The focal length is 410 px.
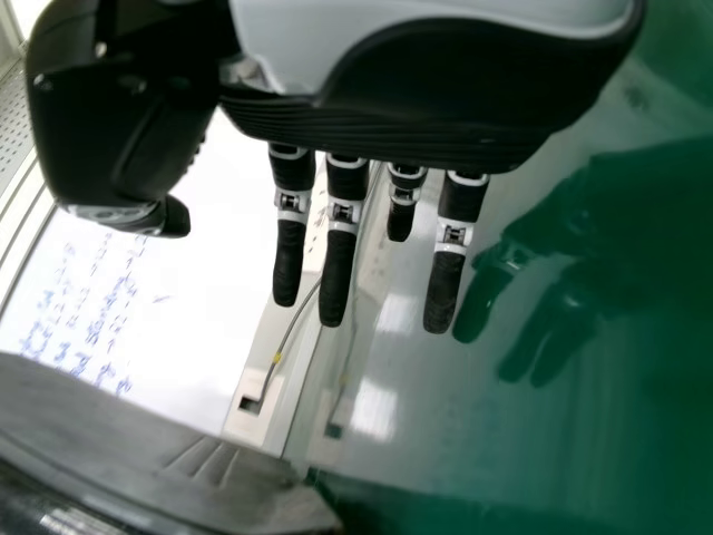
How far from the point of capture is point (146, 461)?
0.549 feet

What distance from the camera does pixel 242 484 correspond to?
0.648 ft

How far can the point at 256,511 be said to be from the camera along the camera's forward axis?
162 mm

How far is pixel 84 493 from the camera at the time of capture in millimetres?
108

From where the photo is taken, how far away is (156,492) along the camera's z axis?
13.9cm

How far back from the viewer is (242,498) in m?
0.17

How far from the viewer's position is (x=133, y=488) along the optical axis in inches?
5.16
